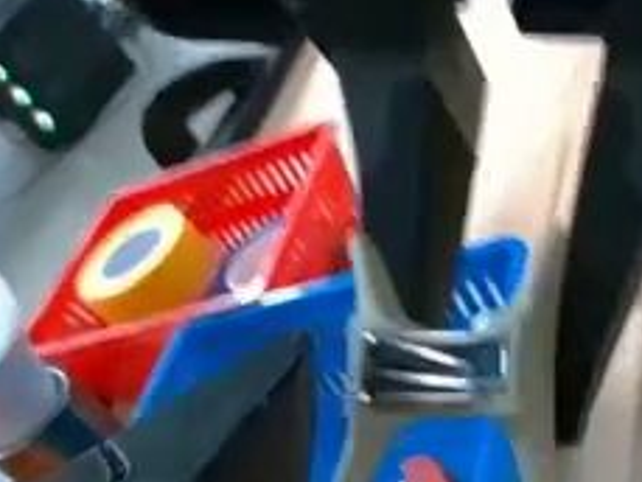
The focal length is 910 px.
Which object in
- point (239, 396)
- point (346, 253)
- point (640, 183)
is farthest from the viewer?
point (346, 253)

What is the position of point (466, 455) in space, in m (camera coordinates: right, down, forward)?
(0.052, 0.075, 0.316)

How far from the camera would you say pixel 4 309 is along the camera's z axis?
1.063 feet

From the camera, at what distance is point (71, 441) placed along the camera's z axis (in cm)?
34.7

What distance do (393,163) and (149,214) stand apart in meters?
0.347

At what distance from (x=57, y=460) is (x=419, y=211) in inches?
9.48

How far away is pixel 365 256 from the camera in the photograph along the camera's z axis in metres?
0.146

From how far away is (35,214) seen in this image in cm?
337.0

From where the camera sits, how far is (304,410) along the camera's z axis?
94mm

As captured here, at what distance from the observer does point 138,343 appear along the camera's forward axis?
39.9 cm

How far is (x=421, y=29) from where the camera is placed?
148 mm

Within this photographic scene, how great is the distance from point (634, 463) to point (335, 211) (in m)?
0.196

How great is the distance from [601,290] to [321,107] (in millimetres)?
461

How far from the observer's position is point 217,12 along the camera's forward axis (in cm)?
18.7

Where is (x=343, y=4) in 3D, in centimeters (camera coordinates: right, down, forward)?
(0.4, -3.9, 14.9)

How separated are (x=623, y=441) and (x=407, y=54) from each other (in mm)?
185

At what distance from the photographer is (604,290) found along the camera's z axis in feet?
0.447

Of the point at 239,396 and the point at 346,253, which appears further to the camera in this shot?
the point at 346,253

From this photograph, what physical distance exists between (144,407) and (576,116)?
234 mm

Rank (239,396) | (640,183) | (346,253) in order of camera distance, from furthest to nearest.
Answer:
1. (346,253)
2. (640,183)
3. (239,396)

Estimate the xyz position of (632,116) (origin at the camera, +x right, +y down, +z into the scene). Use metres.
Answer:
(0.048, -0.019, 0.134)
